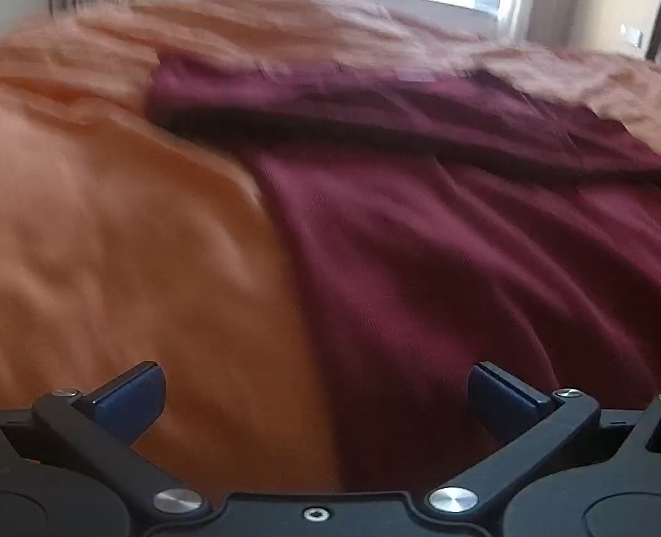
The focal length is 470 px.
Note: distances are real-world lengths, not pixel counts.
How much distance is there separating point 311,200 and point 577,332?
13.9cm

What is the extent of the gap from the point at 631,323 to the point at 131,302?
0.22 meters

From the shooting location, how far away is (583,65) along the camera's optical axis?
83.3 cm

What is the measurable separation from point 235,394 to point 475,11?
9.970ft

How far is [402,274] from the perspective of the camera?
19.6 cm

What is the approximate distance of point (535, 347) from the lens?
0.18 m

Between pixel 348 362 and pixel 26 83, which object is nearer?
pixel 348 362

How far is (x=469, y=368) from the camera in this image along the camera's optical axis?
0.17 metres

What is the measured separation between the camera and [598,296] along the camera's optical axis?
8.23 inches

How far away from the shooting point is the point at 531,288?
0.20 meters

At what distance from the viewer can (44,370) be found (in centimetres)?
14.3

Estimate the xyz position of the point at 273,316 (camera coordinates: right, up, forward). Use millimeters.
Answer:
(-21, -18, 177)

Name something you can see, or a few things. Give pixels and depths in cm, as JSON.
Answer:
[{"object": "orange bed", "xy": [29, 228], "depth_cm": 18.5}]

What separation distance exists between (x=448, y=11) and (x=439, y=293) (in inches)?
114.54

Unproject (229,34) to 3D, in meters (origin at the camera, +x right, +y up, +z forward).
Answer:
(-0.131, 0.305, 0.555)

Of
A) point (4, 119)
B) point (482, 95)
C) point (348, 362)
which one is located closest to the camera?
point (348, 362)

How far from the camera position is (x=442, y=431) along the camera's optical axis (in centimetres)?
15.5

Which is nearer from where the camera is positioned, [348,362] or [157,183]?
[348,362]
